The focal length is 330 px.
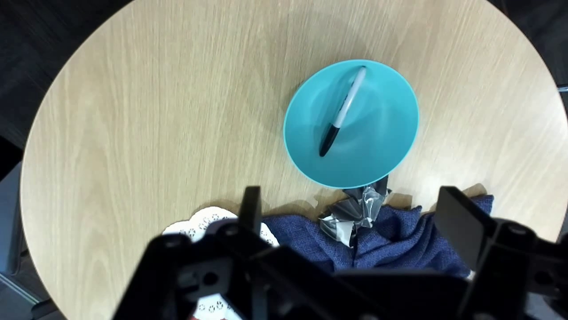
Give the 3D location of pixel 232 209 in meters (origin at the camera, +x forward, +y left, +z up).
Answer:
(0.508, 0.084, -0.074)

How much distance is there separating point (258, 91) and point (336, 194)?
0.197 metres

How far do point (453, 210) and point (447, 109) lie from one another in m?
0.375

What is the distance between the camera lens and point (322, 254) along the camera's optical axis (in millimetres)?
508

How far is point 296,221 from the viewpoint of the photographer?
1.633ft

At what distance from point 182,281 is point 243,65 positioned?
1.190 ft

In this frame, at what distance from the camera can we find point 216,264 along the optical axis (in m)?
0.113

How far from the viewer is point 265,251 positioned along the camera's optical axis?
0.096 meters

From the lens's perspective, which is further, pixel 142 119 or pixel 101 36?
pixel 142 119

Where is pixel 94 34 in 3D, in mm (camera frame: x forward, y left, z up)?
(395, 232, 153)

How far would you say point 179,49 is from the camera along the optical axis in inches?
16.03

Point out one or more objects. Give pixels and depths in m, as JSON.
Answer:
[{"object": "table", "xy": [155, 111], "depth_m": 0.439}]

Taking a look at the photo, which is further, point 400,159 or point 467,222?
point 400,159

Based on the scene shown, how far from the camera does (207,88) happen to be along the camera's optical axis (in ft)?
1.411

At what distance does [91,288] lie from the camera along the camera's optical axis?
559mm

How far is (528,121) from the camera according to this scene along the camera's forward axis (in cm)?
48.7

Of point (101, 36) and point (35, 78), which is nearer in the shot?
point (101, 36)

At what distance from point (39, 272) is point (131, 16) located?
0.445m
